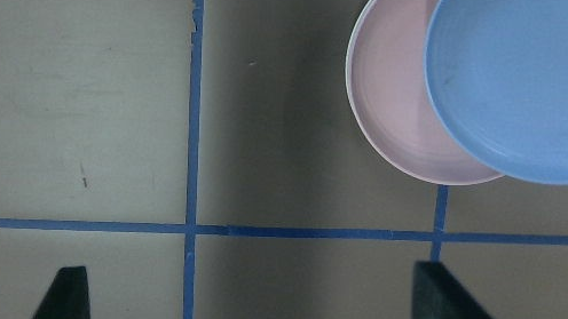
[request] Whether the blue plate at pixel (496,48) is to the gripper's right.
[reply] yes
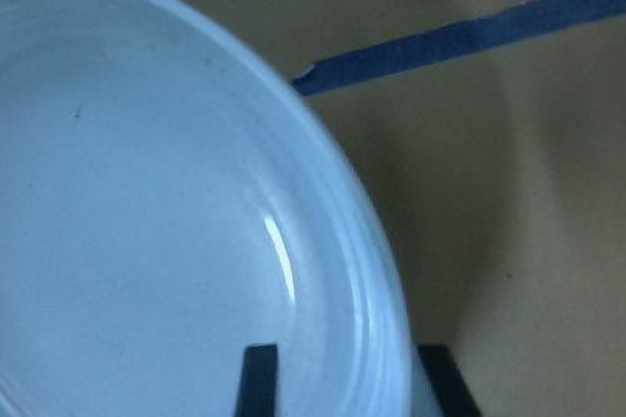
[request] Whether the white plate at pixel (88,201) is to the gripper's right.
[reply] no
